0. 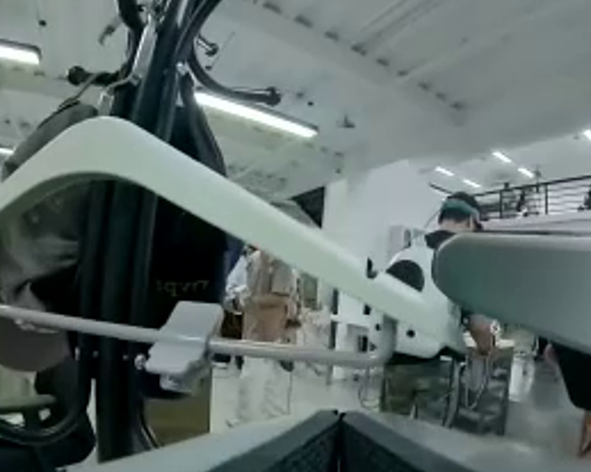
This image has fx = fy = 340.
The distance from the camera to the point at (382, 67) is 2.61m.
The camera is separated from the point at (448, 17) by 1.97m.
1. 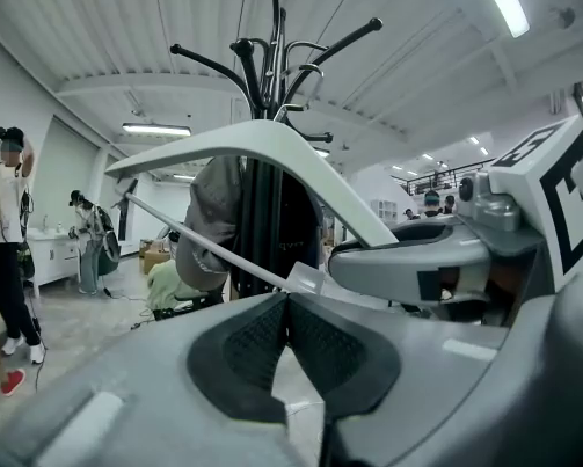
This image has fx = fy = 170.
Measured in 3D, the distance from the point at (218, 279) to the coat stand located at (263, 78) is 0.38m.
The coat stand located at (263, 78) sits 0.23m from the camera.
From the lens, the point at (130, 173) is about 0.17m away.
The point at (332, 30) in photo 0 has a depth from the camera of 2.32m.
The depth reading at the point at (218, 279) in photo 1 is 0.31m.
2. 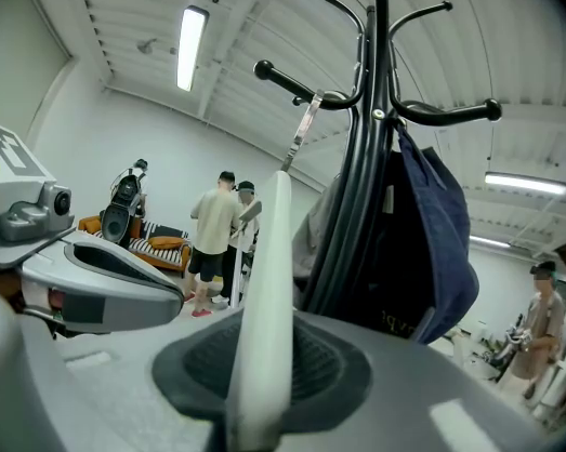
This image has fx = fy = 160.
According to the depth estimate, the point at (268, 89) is 1.82m from the camera.
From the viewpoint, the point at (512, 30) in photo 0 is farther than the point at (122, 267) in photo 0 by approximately 1.64m.
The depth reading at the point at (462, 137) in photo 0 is 3.30m.
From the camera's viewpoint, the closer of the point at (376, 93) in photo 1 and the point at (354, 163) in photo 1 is the point at (376, 93) in photo 1.
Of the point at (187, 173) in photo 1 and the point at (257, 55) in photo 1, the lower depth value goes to the point at (257, 55) in photo 1.
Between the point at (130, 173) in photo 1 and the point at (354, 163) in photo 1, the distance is 4.13m.
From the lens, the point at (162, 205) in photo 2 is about 2.53m away.
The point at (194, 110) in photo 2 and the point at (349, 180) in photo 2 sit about 3.41m from each other.
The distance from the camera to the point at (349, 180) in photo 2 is 0.15m.
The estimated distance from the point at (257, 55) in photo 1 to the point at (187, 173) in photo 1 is 2.96m.
